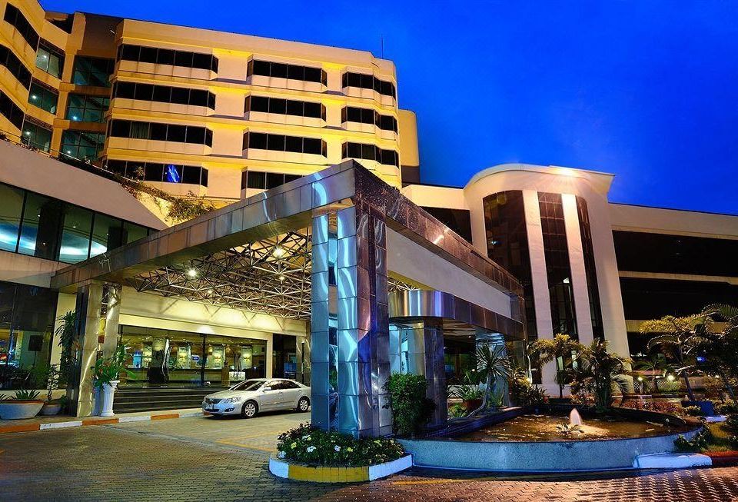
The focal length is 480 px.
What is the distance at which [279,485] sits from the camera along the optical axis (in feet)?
24.8

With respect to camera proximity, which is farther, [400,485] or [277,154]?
[277,154]

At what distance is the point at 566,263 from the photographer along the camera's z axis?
37812 mm

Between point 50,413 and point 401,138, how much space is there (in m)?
39.4

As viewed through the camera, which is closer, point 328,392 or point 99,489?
point 99,489

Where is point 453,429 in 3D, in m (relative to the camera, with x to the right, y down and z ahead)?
(2.04, 4.31, 11.53)

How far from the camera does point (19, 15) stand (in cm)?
3162

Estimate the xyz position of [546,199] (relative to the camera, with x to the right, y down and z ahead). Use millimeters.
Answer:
(14518, -4202, 38906)

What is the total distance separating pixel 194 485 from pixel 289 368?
86.8 feet

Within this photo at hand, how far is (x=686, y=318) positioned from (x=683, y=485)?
45.1ft

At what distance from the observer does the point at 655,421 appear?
49.5ft

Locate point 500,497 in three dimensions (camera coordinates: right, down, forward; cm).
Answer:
(187, 351, 680)

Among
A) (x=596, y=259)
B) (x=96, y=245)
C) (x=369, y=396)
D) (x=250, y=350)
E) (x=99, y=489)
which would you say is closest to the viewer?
(x=99, y=489)

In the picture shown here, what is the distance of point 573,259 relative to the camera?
124 ft

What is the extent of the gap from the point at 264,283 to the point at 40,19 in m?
30.2

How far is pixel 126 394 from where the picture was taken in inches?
798

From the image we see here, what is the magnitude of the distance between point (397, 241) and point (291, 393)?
37.5 feet

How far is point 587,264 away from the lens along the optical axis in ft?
126

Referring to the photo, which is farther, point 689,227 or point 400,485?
point 689,227

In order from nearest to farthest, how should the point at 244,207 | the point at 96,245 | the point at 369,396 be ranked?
the point at 369,396 → the point at 244,207 → the point at 96,245

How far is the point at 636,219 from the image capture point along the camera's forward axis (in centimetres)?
4309

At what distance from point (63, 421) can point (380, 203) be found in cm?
1228

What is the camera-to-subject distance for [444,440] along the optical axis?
878 centimetres
